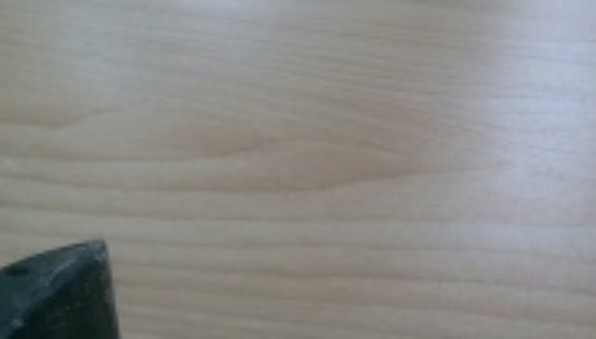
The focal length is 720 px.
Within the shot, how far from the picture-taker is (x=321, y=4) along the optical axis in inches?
10.95

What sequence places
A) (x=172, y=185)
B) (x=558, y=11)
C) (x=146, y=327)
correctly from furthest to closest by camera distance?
1. (x=558, y=11)
2. (x=172, y=185)
3. (x=146, y=327)

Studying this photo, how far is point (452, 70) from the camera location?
0.784ft

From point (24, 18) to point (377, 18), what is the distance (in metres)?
0.124

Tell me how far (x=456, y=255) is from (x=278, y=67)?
10.0cm

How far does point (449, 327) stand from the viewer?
0.153m

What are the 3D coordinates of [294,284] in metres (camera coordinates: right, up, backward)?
(0.000, -0.027, -0.166)

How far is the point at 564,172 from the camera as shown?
0.635 ft

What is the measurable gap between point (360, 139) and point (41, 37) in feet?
0.395

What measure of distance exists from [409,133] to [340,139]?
2.1cm

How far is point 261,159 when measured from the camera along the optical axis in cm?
20.3

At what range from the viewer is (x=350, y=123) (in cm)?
21.5

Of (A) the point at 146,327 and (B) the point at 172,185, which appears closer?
(A) the point at 146,327

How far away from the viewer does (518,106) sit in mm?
220

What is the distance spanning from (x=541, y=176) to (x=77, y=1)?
0.600 ft

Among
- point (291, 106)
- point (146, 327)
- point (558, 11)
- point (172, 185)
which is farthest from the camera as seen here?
point (558, 11)

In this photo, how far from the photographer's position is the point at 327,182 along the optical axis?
194 mm

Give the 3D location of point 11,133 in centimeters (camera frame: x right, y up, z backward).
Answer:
(-7.9, 0.9, -21.7)

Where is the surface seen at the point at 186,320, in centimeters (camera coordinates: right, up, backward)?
(-2.4, -3.3, -15.9)

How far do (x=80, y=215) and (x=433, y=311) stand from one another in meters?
0.091

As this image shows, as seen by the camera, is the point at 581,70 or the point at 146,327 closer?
the point at 146,327

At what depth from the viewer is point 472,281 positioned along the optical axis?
0.164 m

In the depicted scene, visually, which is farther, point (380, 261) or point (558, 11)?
point (558, 11)
